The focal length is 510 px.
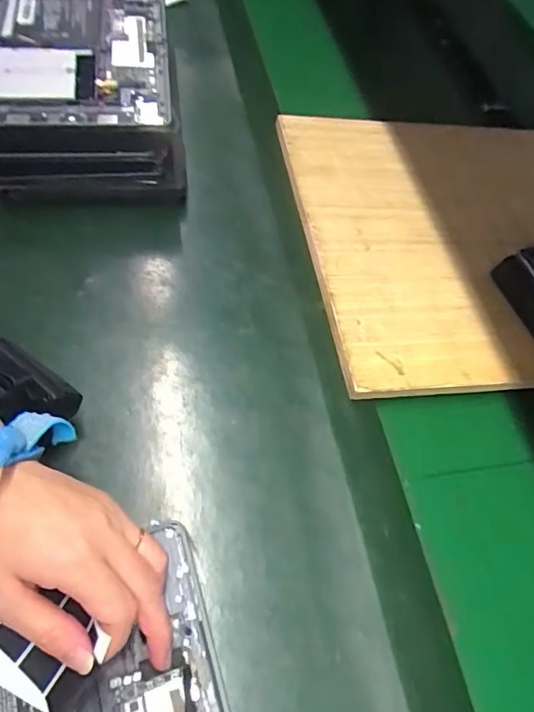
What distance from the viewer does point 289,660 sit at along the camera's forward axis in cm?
31.2

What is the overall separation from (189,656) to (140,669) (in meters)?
0.027

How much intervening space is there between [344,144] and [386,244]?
0.152 meters

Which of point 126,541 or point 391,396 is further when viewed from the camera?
point 391,396

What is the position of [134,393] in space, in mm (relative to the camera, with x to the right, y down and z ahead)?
(-102, 29, 385)

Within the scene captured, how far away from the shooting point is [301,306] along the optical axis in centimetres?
44.6

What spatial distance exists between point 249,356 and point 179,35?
0.528 m

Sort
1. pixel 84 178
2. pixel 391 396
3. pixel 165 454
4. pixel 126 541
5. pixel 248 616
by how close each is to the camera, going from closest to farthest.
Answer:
pixel 126 541, pixel 248 616, pixel 165 454, pixel 391 396, pixel 84 178

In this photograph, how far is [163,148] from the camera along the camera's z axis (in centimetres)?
44.4

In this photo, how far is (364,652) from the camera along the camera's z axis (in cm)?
31.4

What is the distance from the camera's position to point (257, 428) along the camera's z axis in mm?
380

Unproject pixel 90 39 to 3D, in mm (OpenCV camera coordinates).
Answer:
(-175, -315, 487)

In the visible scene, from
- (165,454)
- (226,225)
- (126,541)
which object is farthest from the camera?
(226,225)

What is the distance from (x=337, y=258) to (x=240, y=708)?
13.72 inches

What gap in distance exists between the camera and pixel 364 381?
0.402 metres

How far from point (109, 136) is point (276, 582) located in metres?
0.377

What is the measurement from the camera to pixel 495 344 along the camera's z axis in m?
0.447

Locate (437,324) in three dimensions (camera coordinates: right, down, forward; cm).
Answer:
(14.8, -2.7, 44.6)

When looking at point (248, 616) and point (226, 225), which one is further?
point (226, 225)

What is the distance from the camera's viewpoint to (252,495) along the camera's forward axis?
35.6 centimetres

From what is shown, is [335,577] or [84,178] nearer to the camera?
[335,577]

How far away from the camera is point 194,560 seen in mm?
312
